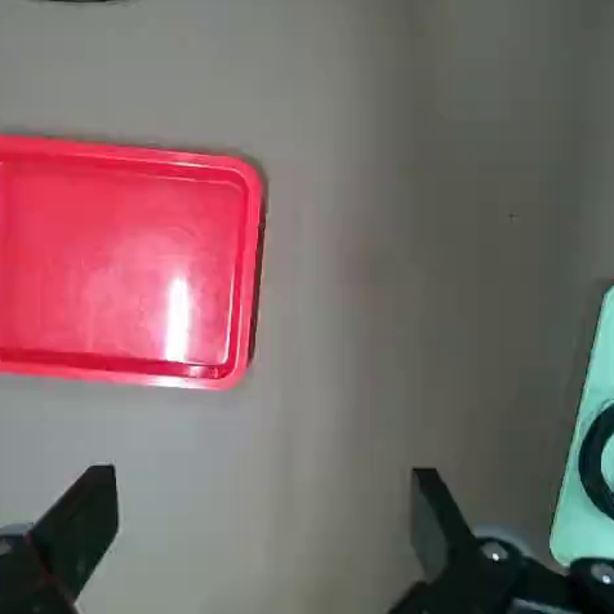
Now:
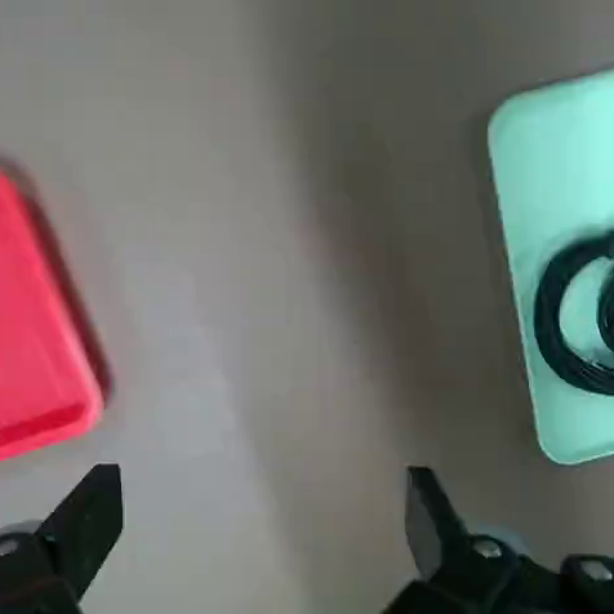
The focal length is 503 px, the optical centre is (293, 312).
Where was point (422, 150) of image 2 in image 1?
[557, 286]
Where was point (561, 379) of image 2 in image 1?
[587, 496]
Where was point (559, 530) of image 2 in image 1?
out of view
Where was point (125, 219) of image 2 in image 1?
[327, 244]
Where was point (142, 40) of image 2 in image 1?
[400, 127]
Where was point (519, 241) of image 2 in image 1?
[596, 380]
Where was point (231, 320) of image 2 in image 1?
[368, 350]
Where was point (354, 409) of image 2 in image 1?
[426, 456]
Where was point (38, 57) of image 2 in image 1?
[322, 105]
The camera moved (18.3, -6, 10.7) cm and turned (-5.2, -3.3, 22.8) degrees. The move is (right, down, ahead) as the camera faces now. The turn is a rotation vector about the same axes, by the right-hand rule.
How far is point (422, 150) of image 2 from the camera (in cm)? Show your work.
In image 1: (557, 286)
Lens distortion: small
Corrected for the turn = (557, 286) rotated by (5.2, 3.3, -22.8) degrees = (558, 128)
Disparity in x = 558 - 422 = 136 px
Pixels from centre = 558 - 293 = 265 px
Depth = (focal length * move right - pixels from centre * move ahead) / disparity = (503 * 18.3 - 265 * 10.7) / 136 = (9204.9 - 2835.5) / 136 = 6369.4 / 136 = 46.8 cm
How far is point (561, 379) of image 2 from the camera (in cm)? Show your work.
In image 1: (587, 496)
Lens distortion: small
Corrected for the turn = (587, 496) rotated by (5.2, 3.3, -22.8) degrees = (662, 318)
Disparity in x = 662 - 561 = 101 px
Pixels from centre = 662 - 293 = 369 px
Depth = (focal length * move right - pixels from centre * move ahead) / disparity = (503 * 18.3 - 369 * 10.7) / 101 = (9204.9 - 3948.3) / 101 = 5256.6 / 101 = 52.0 cm
